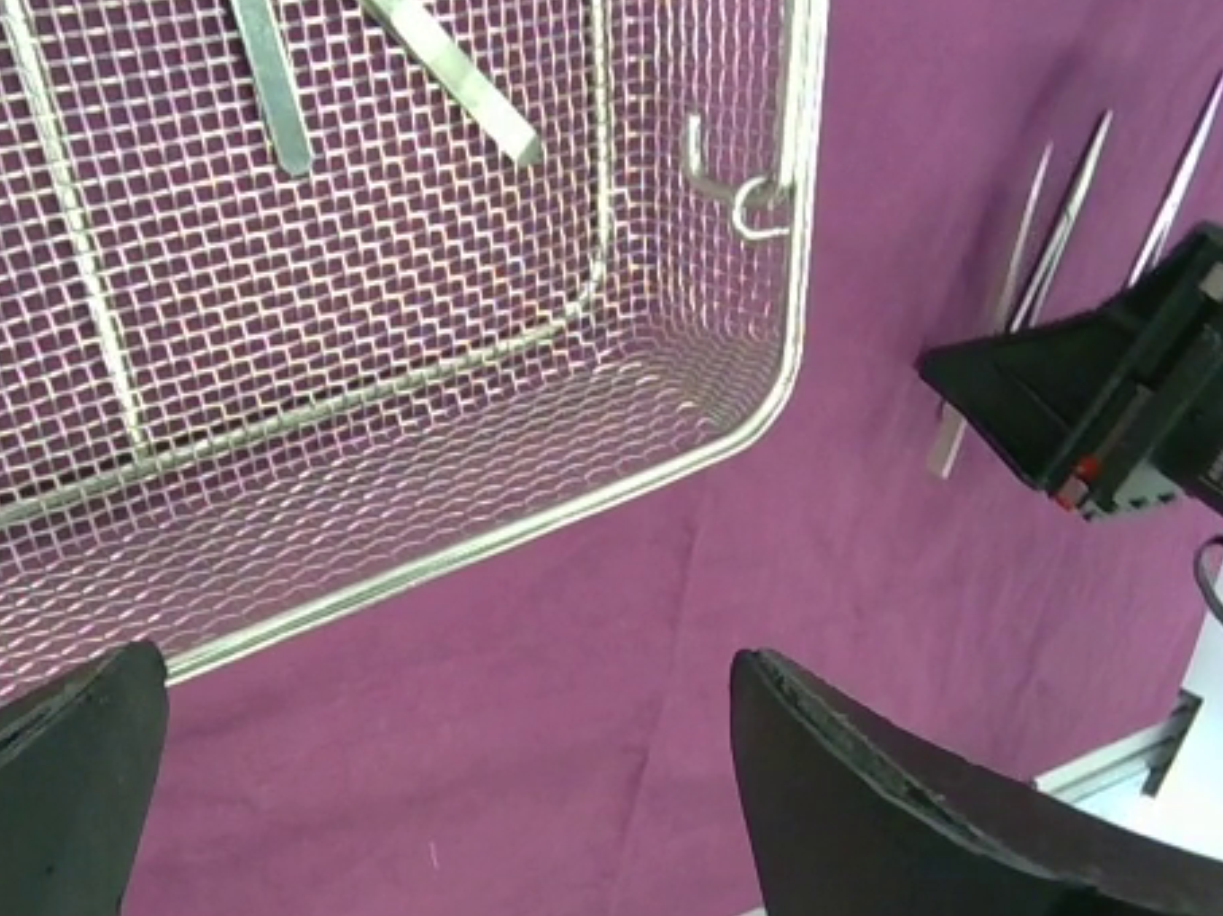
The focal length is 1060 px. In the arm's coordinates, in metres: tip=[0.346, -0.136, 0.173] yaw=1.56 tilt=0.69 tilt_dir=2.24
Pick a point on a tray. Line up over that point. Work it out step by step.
Tray: at (413, 184)
Going straight down, the gripper lands at: (145, 376)
Offset right in the picture ≈ 0.078 m
Offset up in the picture ≈ 0.041 m
Picture right, in the arm's axes = (cos(yaw), sin(yaw)) = (cos(1.56), sin(1.56)) = (0.011, 1.000)
Picture up, in the arm's axes = (-sin(yaw), cos(yaw)) = (-1.000, 0.011)
Move = offset right × picture right + offset up × picture up = 0.078 × (0.011, 1.000) + 0.041 × (-1.000, 0.011) = (-0.040, 0.078) m
New position = tip + move = (0.346, -0.136) + (-0.040, 0.078) = (0.306, -0.058) m
Length of the move = √((-0.040)² + 0.078²) = 0.088 m
Lined up to begin with (within 0.02 m)? 0.088 ≥ 0.02, so no
